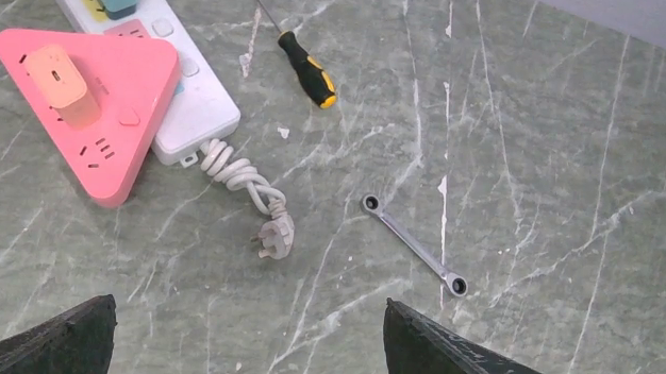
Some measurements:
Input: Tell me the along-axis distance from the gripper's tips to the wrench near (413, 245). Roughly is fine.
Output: 21 cm.
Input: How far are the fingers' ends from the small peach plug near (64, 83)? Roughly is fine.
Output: My estimate: 23 cm.
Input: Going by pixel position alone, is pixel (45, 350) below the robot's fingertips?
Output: Yes.
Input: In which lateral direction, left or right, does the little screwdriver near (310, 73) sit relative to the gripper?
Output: Right, I think.
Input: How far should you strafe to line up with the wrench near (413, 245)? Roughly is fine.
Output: Approximately 15 cm to the right.
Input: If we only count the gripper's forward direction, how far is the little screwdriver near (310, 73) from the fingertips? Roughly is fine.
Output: Around 33 cm forward.
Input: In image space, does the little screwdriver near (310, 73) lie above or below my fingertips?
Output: The little screwdriver near (310, 73) appears above the fingertips in the picture.
